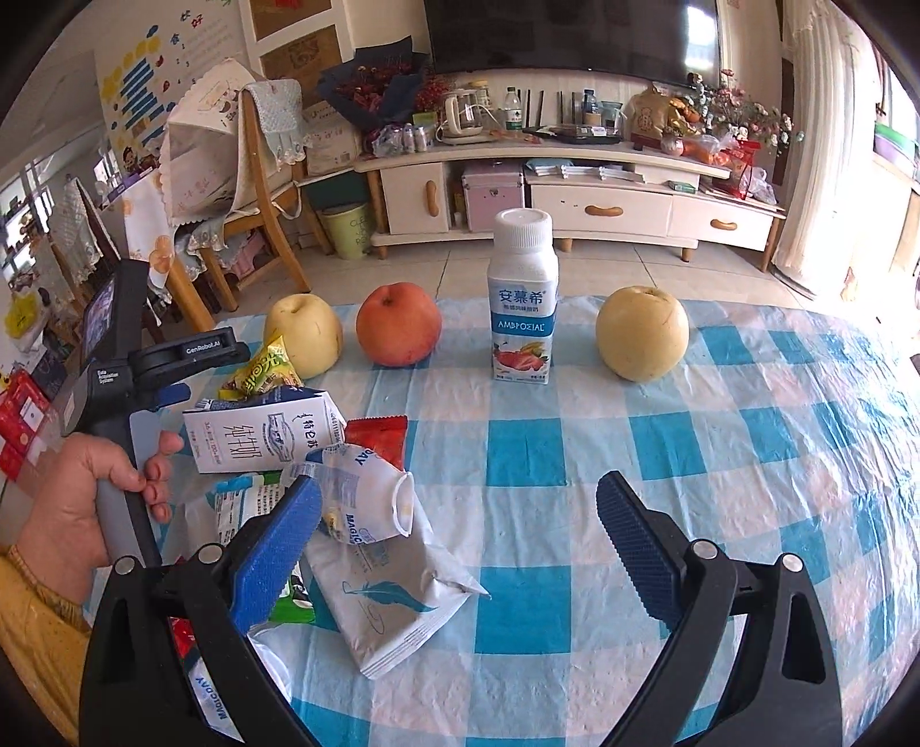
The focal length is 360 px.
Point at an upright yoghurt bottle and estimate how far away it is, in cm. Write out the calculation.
Position in the image: (522, 299)
Opposite edges: (488, 292), (557, 297)
Apparent size = √((557 − 488)² + (297 − 292)²) = 69 px
Real size ≈ 4.8 cm
Depth = focal length × real size / apparent size = 360 × 4.8 / 69 = 25.0 cm
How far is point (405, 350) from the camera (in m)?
0.300
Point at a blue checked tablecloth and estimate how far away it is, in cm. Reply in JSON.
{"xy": [718, 470], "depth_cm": 21.1}
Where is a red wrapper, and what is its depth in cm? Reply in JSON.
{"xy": [377, 436], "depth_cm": 27.1}
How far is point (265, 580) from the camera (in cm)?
6.9
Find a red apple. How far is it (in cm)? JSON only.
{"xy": [399, 324], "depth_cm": 28.9}
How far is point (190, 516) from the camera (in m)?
0.203
